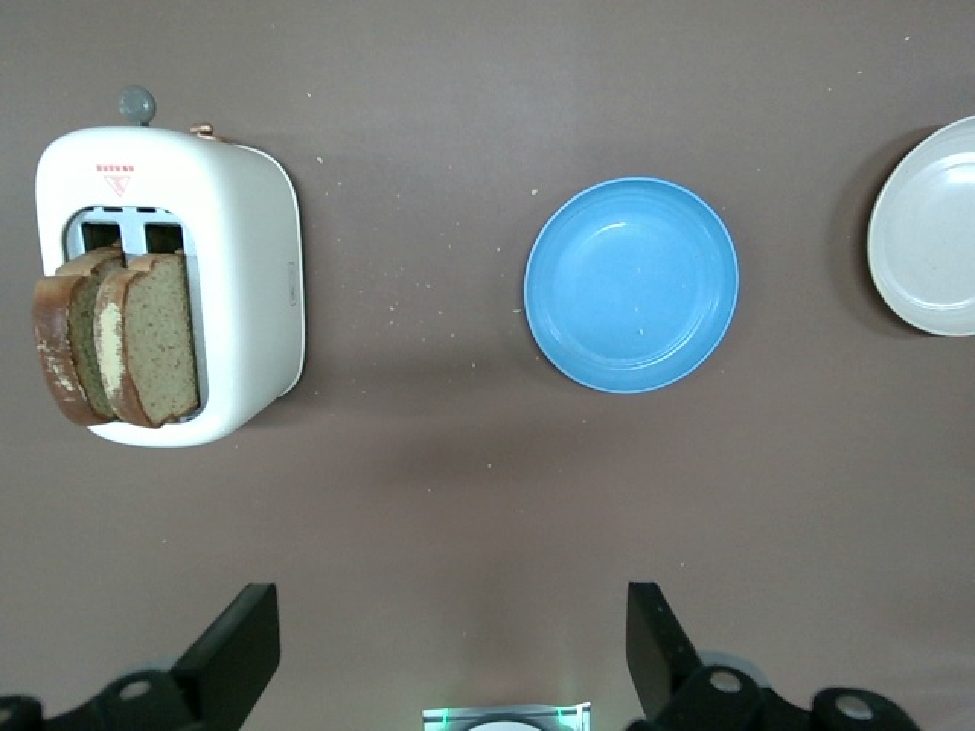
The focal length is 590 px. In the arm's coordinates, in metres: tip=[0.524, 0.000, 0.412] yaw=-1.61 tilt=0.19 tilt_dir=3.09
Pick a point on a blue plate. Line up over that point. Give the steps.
Blue plate: at (631, 274)
Where the gripper would land: (481, 316)
Gap right in the image ≈ 0.143 m
Gap up in the image ≈ 0.038 m
Image right, in the arm's axes = (cos(yaw), sin(yaw)) = (cos(-1.61), sin(-1.61)) = (-0.039, -0.999)
Image up, in the arm's axes = (-sin(yaw), cos(yaw)) = (0.999, -0.039)
Move = gap right · image right + gap up · image up = 0.143 · (-0.039, -0.999) + 0.038 · (0.999, -0.039) = (0.032, -0.144) m
Target = tip + move = (0.524, 0.000) + (0.032, -0.144) = (0.556, -0.144) m
Distance to move = √(0.032² + (-0.144)²) = 0.148 m
Lined up to begin with (within 0.02 m)? 0.148 ≥ 0.02, so no
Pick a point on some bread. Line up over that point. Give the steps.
Bread: at (63, 296)
Where the gripper would land: (481, 316)
Gap right in the image ≈ -0.238 m
Gap up in the image ≈ 0.060 m
Image right, in the arm's axes = (cos(yaw), sin(yaw)) = (cos(-1.61), sin(-1.61)) = (-0.039, -0.999)
Image up, in the arm's axes = (-sin(yaw), cos(yaw)) = (0.999, -0.039)
Move = gap right · image right + gap up · image up = -0.238 · (-0.039, -0.999) + 0.060 · (0.999, -0.039) = (0.069, 0.235) m
Target = tip + move = (0.524, 0.000) + (0.069, 0.235) = (0.593, 0.235) m
Distance to move = √(0.069² + 0.235²) = 0.245 m
Lined up to begin with (within 0.02 m)? 0.245 ≥ 0.02, so no
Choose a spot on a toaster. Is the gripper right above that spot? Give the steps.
Toaster: at (150, 189)
Where the gripper would land: (481, 316)
Gap right in the image ≈ -0.210 m
Gap up in the image ≈ 0.120 m
Image right, in the arm's axes = (cos(yaw), sin(yaw)) = (cos(-1.61), sin(-1.61)) = (-0.039, -0.999)
Image up, in the arm's axes = (-sin(yaw), cos(yaw)) = (0.999, -0.039)
Move = gap right · image right + gap up · image up = -0.210 · (-0.039, -0.999) + 0.120 · (0.999, -0.039) = (0.128, 0.205) m
Target = tip + move = (0.524, 0.000) + (0.128, 0.205) = (0.652, 0.205) m
Distance to move = √(0.128² + 0.205²) = 0.242 m
Lined up (within 0.02 m)? 0.242 ≥ 0.02, so no
